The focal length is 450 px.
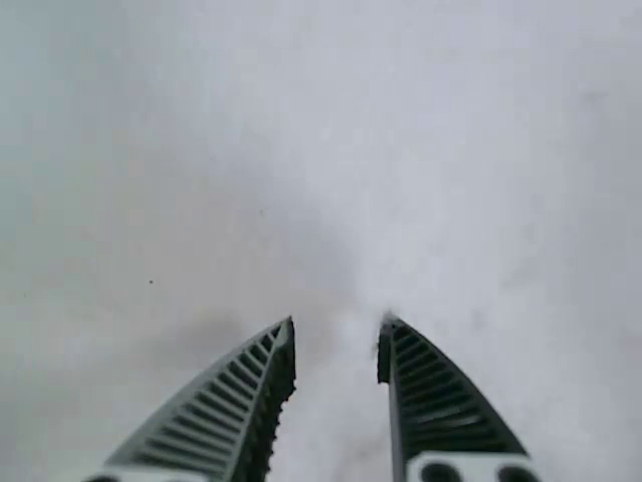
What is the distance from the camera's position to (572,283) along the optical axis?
6.56 inches

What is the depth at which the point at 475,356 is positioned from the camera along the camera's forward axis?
16.3cm

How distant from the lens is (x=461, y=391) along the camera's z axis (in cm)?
9.8

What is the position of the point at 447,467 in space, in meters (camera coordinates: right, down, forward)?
(0.022, 0.039, 0.078)

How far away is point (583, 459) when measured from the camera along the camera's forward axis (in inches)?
6.61

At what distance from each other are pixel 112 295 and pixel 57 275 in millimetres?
18

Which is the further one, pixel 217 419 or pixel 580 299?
pixel 580 299

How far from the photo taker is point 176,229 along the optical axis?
0.495ft

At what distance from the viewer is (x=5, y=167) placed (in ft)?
0.481

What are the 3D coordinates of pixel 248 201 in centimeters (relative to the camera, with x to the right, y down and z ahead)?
(-2.5, -1.4, 15.3)

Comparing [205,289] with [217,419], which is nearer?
[217,419]

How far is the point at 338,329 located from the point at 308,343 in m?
0.011

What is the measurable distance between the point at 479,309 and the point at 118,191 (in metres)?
0.131

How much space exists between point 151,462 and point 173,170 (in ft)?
0.315

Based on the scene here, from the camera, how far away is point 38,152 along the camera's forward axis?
14.7 centimetres

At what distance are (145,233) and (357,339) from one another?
80 millimetres

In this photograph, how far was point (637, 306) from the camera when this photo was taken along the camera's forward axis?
166 millimetres

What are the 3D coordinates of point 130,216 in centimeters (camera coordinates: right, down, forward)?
(-6.2, -0.8, 15.0)

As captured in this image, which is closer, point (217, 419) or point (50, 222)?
point (217, 419)

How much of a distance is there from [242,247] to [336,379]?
0.183 ft

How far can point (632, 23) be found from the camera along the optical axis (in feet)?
0.566
